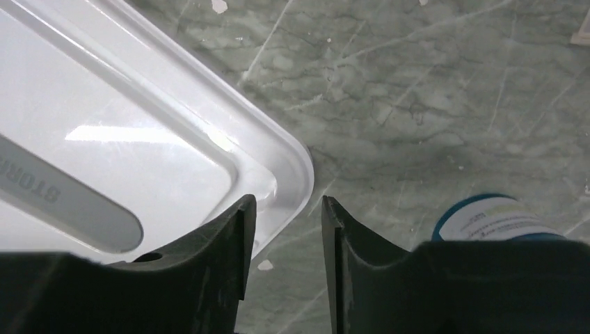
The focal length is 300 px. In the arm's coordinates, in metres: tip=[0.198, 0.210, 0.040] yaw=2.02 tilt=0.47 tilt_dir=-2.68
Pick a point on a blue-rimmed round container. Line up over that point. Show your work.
Blue-rimmed round container: pixel (495, 219)
Where the gripper would land: (291, 175)
Offset right in the image ≈ 0.113 m
Offset up in the image ≈ -0.016 m
Image right, in the arm's axes = (cos(yaw), sin(yaw)) = (cos(2.02), sin(2.02)) = (-0.434, 0.901)
Image up, in the arm's axes = (-sin(yaw), cos(yaw)) = (-0.901, -0.434)
Move = offset right × image right + offset up × image up = 0.113 × (-0.434, 0.901) + (-0.016) × (-0.901, -0.434) = (-0.035, 0.109) m
Target = tip + move = (0.198, 0.210) + (-0.035, 0.109) = (0.163, 0.319) m
Length of the move = √((-0.035)² + 0.109²) = 0.114 m
Lined up before moving (within 0.02 m)? 0.114 ≥ 0.02, so no
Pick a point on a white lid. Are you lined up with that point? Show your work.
White lid: pixel (139, 125)
Where the gripper would land: (291, 175)
Offset right in the image ≈ -0.083 m
Offset up in the image ≈ 0.031 m
Image right, in the arm's axes = (cos(yaw), sin(yaw)) = (cos(2.02), sin(2.02)) = (-0.434, 0.901)
Image up, in the arm's axes = (-sin(yaw), cos(yaw)) = (-0.901, -0.434)
Move = offset right × image right + offset up × image up = -0.083 × (-0.434, 0.901) + 0.031 × (-0.901, -0.434) = (0.008, -0.088) m
Target = tip + move = (0.198, 0.210) + (0.008, -0.088) = (0.206, 0.122) m
Length of the move = √(0.008² + (-0.088)²) = 0.088 m
Lined up (within 0.02 m)? 0.088 ≥ 0.02, so no
